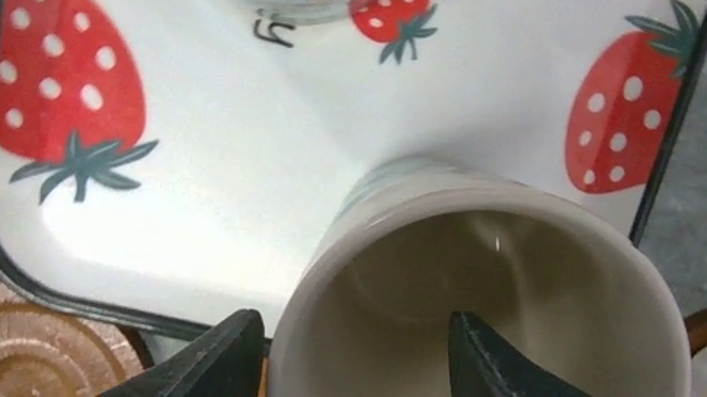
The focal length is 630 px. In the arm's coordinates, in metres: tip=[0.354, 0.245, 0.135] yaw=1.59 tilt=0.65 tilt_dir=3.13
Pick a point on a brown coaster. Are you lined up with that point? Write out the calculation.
Brown coaster: at (2, 361)
Going straight down, the gripper lands at: (360, 225)
Offset right in the image: about -0.156 m
Offset up in the image: about -0.057 m
Image right, in the arm's axes = (cos(yaw), sin(yaw)) = (cos(1.59), sin(1.59)) = (-0.019, 1.000)
Image up, in the arm's axes = (-sin(yaw), cos(yaw)) = (-1.000, -0.019)
Move = offset right * image right + offset up * image up = -0.156 * (-0.019, 1.000) + (-0.057) * (-1.000, -0.019) = (0.060, -0.155) m
Target = tip + move = (0.354, 0.245) + (0.060, -0.155) = (0.414, 0.090) m
Distance to move = sqrt(0.060^2 + (-0.155)^2) = 0.166 m
Lined up (within 0.02 m)? 0.166 >= 0.02, so no
